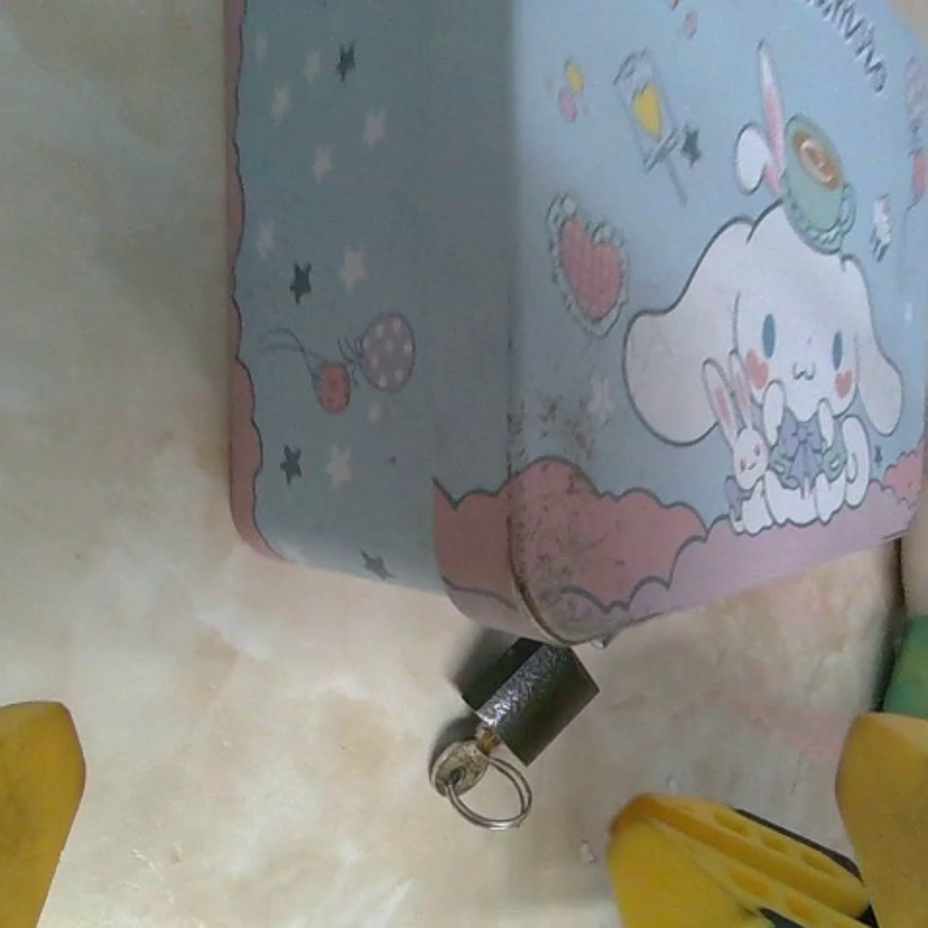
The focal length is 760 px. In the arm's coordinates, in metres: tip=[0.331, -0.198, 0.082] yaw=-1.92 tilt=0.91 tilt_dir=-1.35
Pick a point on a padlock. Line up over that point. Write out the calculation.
Padlock: at (530, 693)
Going straight down, the gripper lands at: (186, 648)
Offset right in the picture ≈ 0.084 m
Offset up in the picture ≈ -0.024 m
Picture right, in the arm's axes = (cos(yaw), sin(yaw)) = (cos(-1.92), sin(-1.92)) = (-0.342, -0.940)
Picture up, in the arm's axes = (-sin(yaw), cos(yaw)) = (0.940, -0.342)
Move = offset right * picture right + offset up * picture up = 0.084 * (-0.342, -0.940) + (-0.024) * (0.940, -0.342) = (-0.051, -0.071) m
Target = tip + move = (0.331, -0.198) + (-0.051, -0.071) = (0.280, -0.269) m
Length of the move = sqrt((-0.051)^2 + (-0.071)^2) = 0.087 m
Lined up before moving (within 0.02 m)? 0.087 >= 0.02, so no
